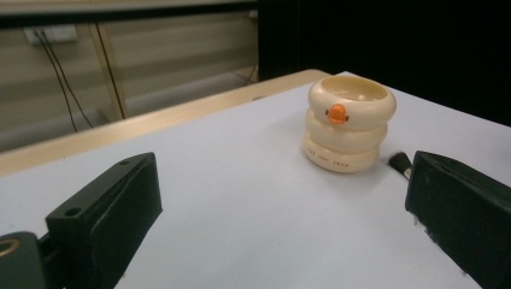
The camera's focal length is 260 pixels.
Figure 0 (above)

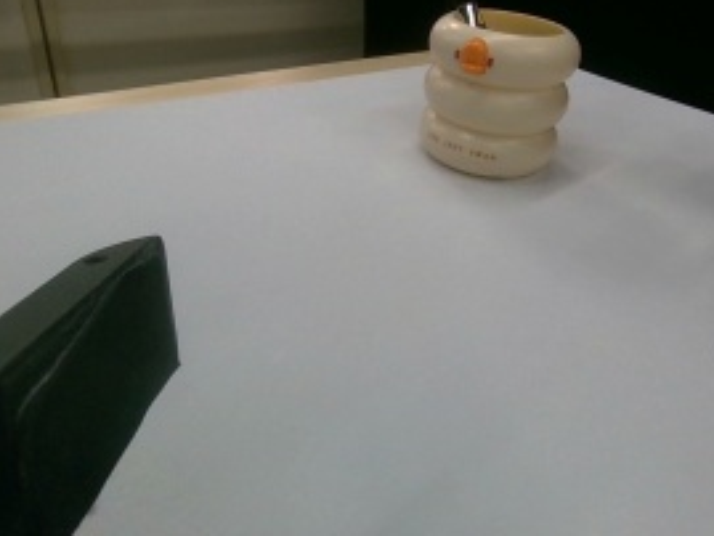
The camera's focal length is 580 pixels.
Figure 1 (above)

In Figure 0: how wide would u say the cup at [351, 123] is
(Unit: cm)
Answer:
Something like 9.6 cm.
